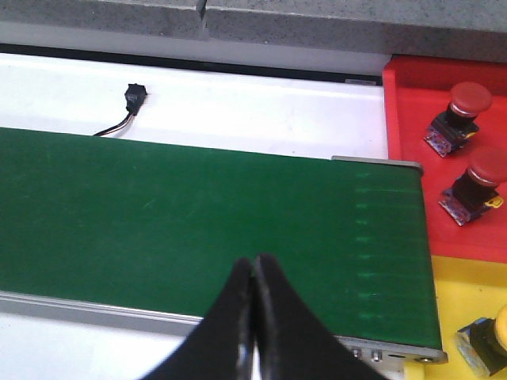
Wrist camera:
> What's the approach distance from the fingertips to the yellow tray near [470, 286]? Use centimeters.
19.4 cm in the pointing direction.
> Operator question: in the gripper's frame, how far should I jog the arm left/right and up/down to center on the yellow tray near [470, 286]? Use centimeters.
Go 18.8 cm right and 13.7 cm down.
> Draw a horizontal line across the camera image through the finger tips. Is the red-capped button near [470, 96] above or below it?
The red-capped button near [470, 96] appears above the finger tips in the camera image.
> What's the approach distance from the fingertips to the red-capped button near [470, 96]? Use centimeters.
27.3 cm in the pointing direction.
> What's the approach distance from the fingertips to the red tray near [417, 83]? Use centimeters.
38.3 cm in the pointing direction.
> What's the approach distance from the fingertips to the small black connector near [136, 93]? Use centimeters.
38.0 cm in the pointing direction.
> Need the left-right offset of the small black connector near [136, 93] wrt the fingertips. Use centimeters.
Estimate: 14.3 cm left.
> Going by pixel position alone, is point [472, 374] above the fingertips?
No.
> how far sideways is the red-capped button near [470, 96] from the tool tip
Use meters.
Should be 0.199 m right.
